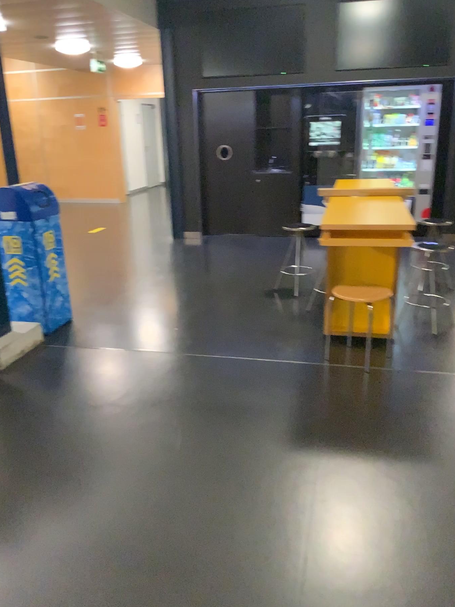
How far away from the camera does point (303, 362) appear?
3373 mm

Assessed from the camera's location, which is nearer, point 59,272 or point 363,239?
point 363,239

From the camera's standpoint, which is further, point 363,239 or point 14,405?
point 363,239

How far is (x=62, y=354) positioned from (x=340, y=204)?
2.09m

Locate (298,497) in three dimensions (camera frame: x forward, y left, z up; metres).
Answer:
(2.16, -0.29, -0.78)

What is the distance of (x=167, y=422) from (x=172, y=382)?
1.47 ft

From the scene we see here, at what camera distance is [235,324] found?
402cm

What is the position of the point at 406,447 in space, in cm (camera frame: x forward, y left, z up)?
(249, -83, -67)

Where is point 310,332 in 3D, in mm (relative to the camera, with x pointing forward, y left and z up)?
(3847, -600, -207)

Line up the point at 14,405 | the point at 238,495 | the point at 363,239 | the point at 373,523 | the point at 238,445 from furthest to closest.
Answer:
the point at 363,239
the point at 14,405
the point at 238,445
the point at 238,495
the point at 373,523

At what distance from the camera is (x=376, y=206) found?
11.3 ft

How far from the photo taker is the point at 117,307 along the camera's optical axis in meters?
4.49

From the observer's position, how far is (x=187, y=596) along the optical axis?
5.66 feet

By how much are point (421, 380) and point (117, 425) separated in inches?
68.9

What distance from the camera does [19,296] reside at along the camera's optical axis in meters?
3.79

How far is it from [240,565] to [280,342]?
1.98m

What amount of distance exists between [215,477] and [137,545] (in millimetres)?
470

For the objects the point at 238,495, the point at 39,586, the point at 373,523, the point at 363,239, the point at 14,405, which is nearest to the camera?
the point at 39,586

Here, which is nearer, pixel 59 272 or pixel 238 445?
pixel 238 445

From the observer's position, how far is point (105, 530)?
6.58 ft

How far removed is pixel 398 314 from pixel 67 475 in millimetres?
2520

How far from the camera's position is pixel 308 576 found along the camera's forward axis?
1788mm

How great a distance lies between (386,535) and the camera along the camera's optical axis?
1.95 meters
